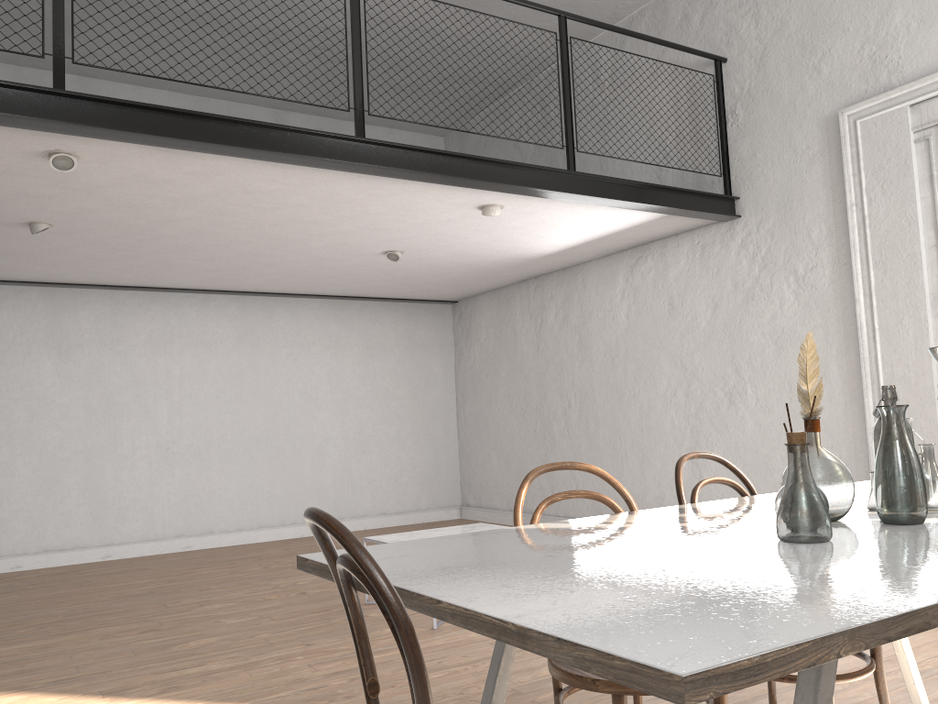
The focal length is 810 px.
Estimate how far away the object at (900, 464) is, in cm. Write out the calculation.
Edge pixels: (892, 404), (904, 525)
Actual size ≈ 26.3 cm
Size in pixels = √((904 - 892)² + (525 - 404)²) = 122 px
Depth = focal length × actual size / size in pixels = 810 × 26.3 / 122 = 174.6 cm
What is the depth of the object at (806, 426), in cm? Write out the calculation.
Edge pixels: (786, 402), (826, 502)
Actual size ≈ 22.8 cm
Size in pixels = √((826 - 786)² + (502 - 402)²) = 108 px
Depth = focal length × actual size / size in pixels = 810 × 22.8 / 108 = 171.0 cm
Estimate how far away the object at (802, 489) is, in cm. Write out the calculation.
Edge pixels: (803, 431), (802, 542)
Actual size ≈ 21.9 cm
Size in pixels = √((803 - 802)² + (542 - 431)²) = 111 px
Depth = focal length × actual size / size in pixels = 810 × 21.9 / 111 = 159.8 cm
